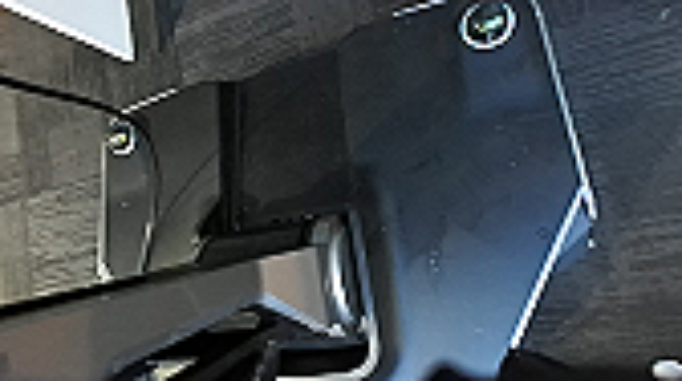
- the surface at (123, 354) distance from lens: 15.1 centimeters
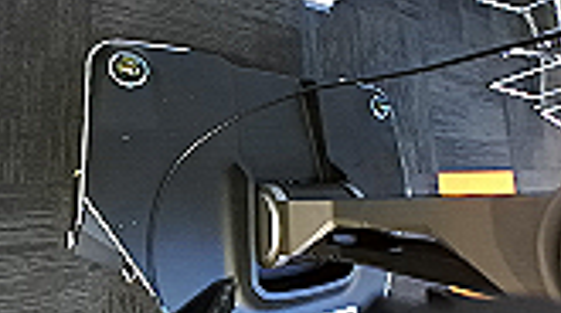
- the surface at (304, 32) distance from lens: 100.3 centimeters
